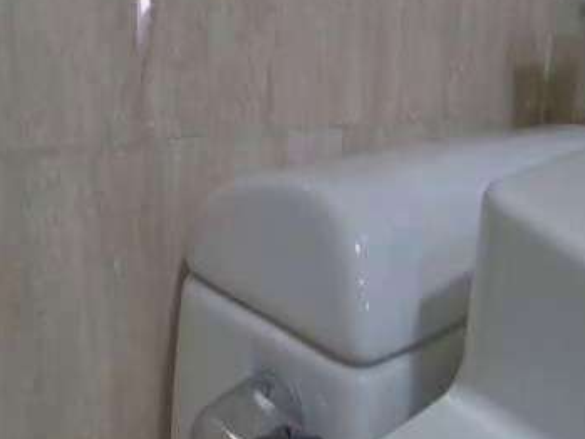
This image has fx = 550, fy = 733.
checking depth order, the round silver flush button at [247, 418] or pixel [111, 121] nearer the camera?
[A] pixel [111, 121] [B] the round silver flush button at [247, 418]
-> B
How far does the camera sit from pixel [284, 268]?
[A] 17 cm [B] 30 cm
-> B
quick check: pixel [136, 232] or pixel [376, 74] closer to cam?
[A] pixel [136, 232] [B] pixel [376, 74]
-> A
